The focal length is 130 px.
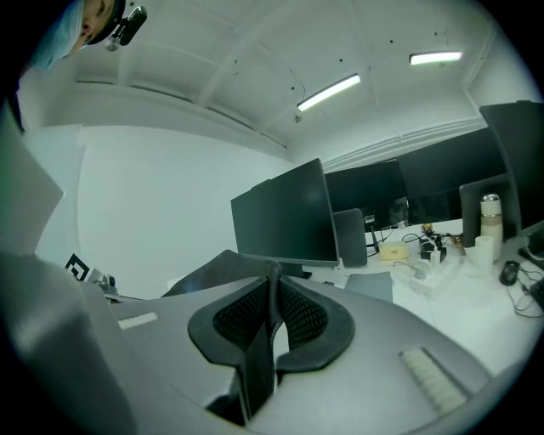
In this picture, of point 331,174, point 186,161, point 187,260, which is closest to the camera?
point 331,174

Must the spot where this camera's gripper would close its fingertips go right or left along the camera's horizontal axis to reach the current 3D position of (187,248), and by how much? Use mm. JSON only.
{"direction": "left", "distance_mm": 1006}

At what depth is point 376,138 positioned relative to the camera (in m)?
2.054

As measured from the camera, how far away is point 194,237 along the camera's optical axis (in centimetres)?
139.1

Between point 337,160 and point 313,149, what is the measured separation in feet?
2.665

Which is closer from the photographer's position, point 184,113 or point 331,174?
point 331,174

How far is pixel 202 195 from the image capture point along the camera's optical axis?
157.5 cm

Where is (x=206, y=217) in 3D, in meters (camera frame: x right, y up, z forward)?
(-0.877, -0.037, 1.562)

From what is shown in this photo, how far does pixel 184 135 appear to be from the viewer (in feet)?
4.966

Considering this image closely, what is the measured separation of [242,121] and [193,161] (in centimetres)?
183.1

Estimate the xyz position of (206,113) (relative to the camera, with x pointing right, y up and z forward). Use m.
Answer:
(-1.289, 1.962, 1.907)

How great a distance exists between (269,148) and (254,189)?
2.975 m

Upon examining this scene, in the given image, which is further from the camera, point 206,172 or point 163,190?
point 206,172

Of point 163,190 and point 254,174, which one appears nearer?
point 163,190

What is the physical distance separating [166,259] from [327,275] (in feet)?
5.113

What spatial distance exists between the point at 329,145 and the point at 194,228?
10.959 feet

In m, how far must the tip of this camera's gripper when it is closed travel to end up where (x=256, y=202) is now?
0.461

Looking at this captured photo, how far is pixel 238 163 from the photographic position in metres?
2.148

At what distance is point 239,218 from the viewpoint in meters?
0.659

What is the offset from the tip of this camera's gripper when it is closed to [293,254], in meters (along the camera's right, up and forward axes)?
(0.075, -0.083, 0.322)

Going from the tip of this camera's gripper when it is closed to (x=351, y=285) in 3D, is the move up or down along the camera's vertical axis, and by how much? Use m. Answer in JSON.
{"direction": "down", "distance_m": 0.181}

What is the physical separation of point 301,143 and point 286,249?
12.276 ft

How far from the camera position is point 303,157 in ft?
11.066

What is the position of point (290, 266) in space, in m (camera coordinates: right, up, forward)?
(0.071, -0.224, 0.532)

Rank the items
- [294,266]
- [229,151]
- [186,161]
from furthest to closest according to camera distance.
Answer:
1. [229,151]
2. [186,161]
3. [294,266]

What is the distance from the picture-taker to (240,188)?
2067 millimetres

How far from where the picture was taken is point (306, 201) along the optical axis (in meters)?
0.383
